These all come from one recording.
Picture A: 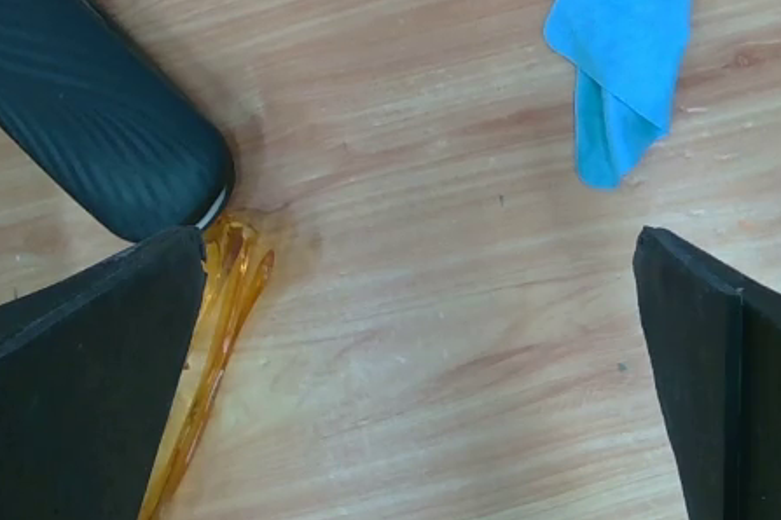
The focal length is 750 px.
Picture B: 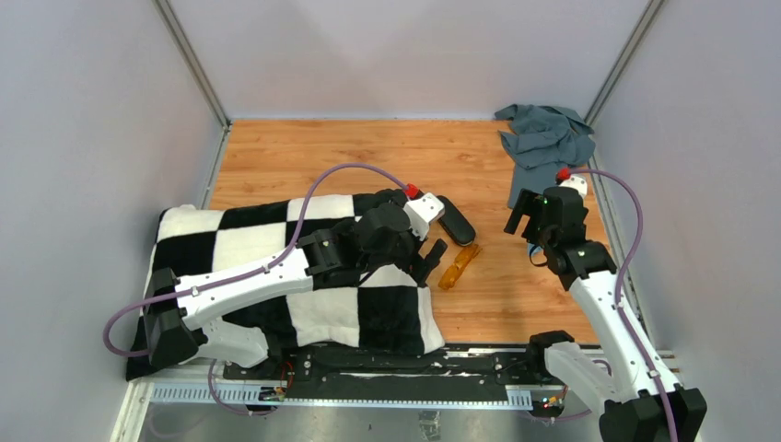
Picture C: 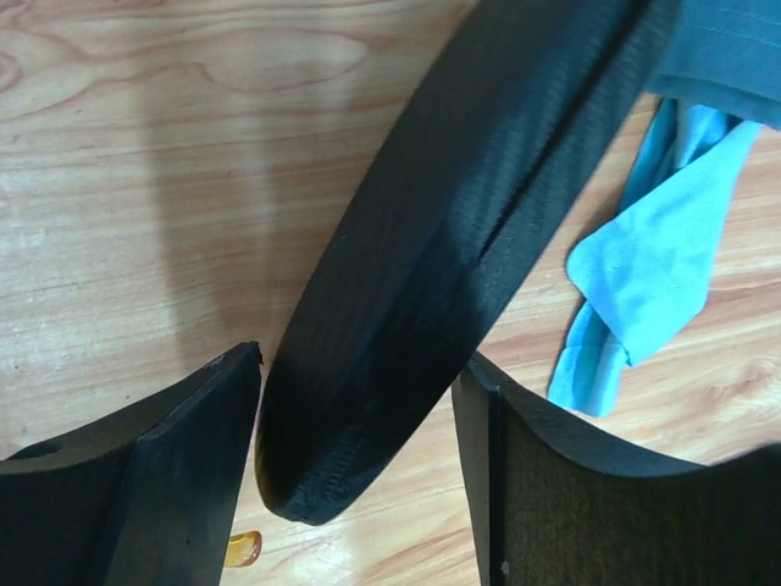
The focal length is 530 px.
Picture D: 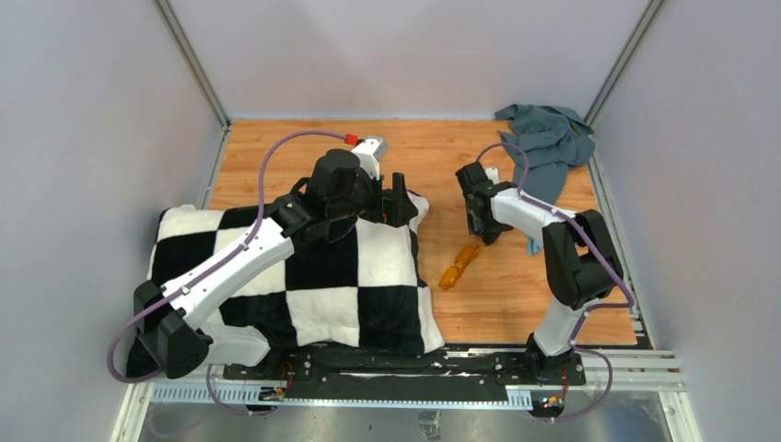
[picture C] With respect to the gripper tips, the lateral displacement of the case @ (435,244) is 1.7 cm right.
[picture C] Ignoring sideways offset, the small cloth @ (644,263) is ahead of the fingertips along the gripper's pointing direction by 4.8 cm.
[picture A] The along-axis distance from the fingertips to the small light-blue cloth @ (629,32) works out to 13.8 cm.
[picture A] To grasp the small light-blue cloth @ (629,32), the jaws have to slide right.
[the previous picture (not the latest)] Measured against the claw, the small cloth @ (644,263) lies right.
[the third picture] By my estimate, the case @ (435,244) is 9.5 cm from the camera.
